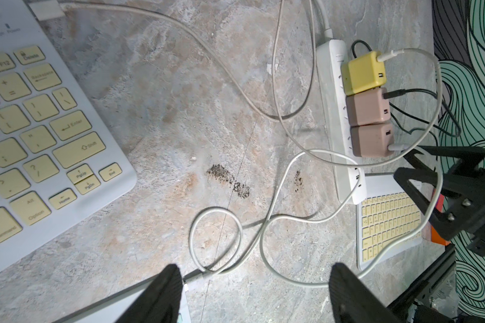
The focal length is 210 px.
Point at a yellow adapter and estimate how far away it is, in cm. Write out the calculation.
Pixel: (363, 71)
Edges: (357, 57), (368, 89)
Span in pixels = √((368 - 357)² + (89 - 57)²) = 34 px
Physical span ≈ 4.3 cm
Distance = focal length · physical span / span in pixels = 210 · 4.3 / 34 = 26.6 cm
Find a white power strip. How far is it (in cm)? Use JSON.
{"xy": [332, 55], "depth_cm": 28.6}
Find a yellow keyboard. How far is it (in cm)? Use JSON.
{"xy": [49, 168], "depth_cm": 15.1}
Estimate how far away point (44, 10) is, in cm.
15.1
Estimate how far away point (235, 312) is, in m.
0.225
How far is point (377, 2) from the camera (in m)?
0.396
